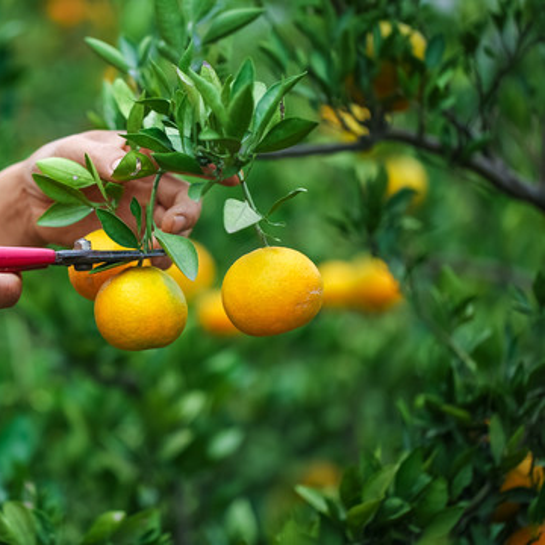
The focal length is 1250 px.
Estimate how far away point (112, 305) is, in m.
0.81
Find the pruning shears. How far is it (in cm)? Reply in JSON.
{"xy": [37, 258], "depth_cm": 83.3}
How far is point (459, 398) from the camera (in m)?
0.95
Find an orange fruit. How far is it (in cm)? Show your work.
Position in the image: (271, 291)
Edges: (223, 300), (320, 280)
Size in the image = sqrt((320 - 223)**2 + (300 - 280)**2) = 99 px
True size ~ 6.3 cm
Depth = focal length * true size / size in the image = 1250 * 6.3 / 99 = 79.5 cm
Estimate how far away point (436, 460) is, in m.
0.93
